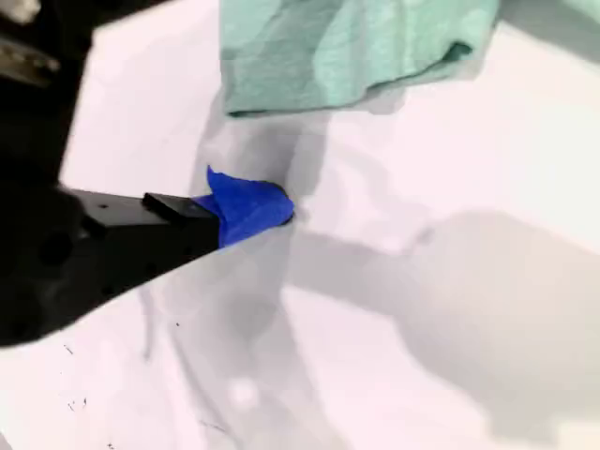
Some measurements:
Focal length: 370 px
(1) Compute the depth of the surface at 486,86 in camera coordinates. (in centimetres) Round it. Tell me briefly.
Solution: I'd say 7cm.
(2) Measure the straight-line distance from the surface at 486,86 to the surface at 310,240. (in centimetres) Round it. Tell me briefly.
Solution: Somewhere around 5cm.
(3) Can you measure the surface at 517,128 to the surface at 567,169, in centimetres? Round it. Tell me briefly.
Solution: They're about 1cm apart.
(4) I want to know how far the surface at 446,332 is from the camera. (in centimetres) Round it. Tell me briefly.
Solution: Somewhere near 8cm.
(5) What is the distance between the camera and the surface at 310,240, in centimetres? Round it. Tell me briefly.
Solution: Roughly 10cm.
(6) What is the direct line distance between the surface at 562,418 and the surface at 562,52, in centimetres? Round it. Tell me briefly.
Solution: It's about 7cm.
